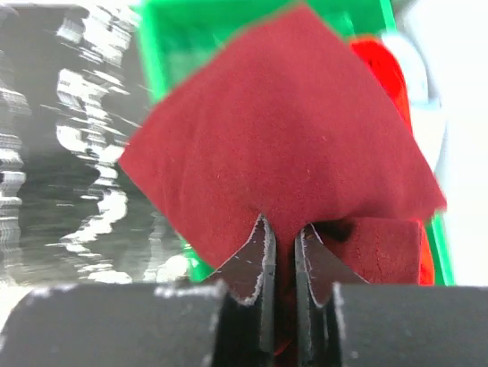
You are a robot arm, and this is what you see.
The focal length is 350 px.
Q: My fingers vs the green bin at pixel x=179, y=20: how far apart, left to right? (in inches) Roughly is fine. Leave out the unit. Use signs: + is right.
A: -4
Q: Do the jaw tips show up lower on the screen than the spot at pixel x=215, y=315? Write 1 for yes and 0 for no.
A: 0
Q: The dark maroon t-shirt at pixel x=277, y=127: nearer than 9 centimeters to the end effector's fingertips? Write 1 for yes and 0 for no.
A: 1
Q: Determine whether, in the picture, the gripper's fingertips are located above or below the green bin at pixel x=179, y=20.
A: below
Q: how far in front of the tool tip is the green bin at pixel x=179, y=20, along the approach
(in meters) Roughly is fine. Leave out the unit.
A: 0.25
